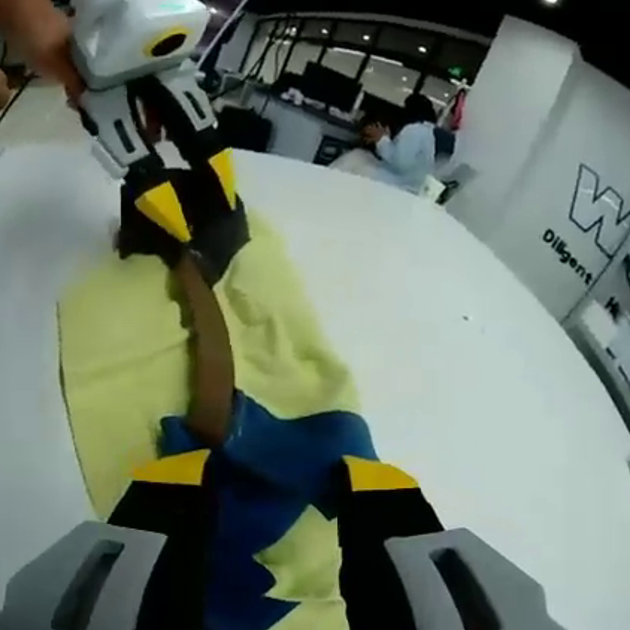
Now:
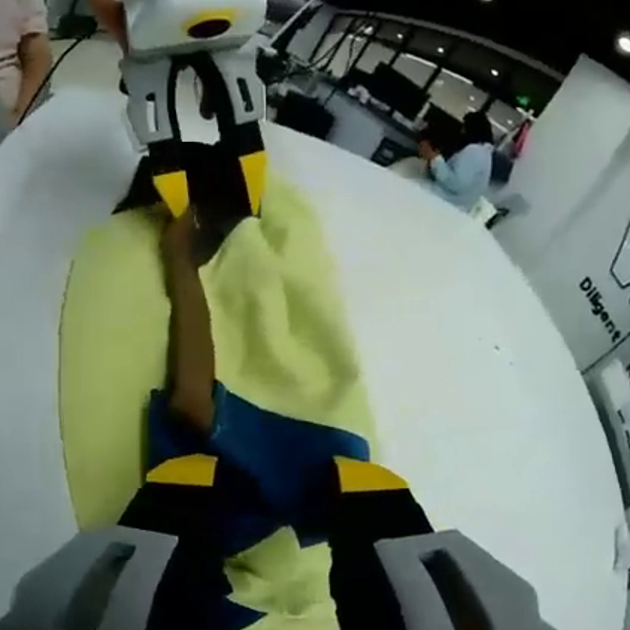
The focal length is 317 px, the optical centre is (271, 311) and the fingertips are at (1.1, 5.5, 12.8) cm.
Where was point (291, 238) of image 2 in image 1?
[254, 249]
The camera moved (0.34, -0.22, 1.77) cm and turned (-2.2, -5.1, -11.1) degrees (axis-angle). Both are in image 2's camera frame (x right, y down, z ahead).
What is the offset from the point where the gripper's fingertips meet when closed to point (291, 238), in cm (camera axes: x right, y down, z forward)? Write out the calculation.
Match in image 1: (254, 249)
Lens distortion: small
With the camera's turn undone = (254, 249) rotated by (2.2, 5.1, 11.1) degrees = (296, 237)
Shift in x = 296 - 291 = 5 px, too small to triangulate
Depth by eye ≈ 23.9 cm
Right of the camera ≈ 1.6 cm
Down from the camera ≈ -5.7 cm
From the fingertips = (right, down, depth) - fingertips = (1.6, -5.7, 23.9) - (1.1, 5.5, 12.8) = (0.5, -11.2, 11.1) cm
Between the fingers? no
